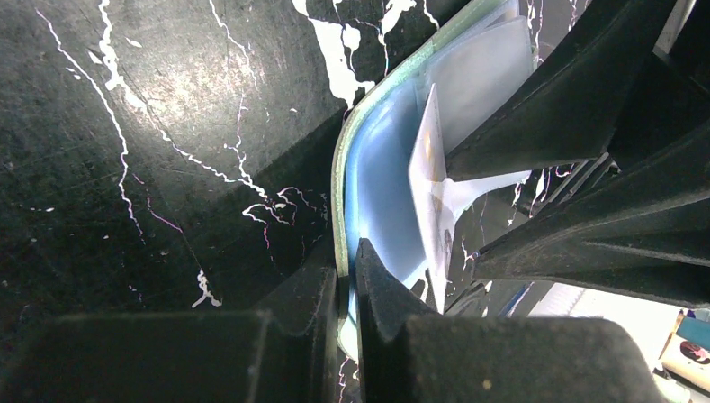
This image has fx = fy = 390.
Query: Are the camera and pixel (700, 378) separated by more than 4600 mm? (Y/N)
Result: N
Query: Out of pixel (209, 9) and pixel (620, 267), which is closer in?
Result: Pixel (209, 9)
Query: As seen in the photo, which lies farther from the camera: pixel (372, 297) or pixel (420, 2)?
Result: Pixel (420, 2)
